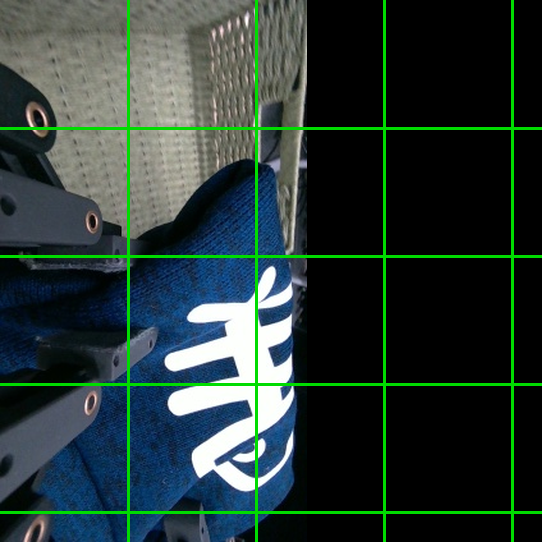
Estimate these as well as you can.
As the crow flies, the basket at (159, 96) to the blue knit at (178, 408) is 30.7 centimeters.
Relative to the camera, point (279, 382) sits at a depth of 14.8 centimeters.
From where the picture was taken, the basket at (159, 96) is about 30.1 centimeters away.
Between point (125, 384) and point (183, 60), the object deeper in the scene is point (183, 60).
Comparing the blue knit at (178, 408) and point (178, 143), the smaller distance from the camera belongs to the blue knit at (178, 408).
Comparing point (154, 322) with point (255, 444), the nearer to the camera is point (154, 322).
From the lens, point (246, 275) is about 9.6 centimeters away.
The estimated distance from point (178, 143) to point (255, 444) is 30.9 centimeters.
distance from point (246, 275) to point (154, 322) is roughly 3.6 centimeters
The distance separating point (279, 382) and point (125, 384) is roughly 8.5 centimeters.
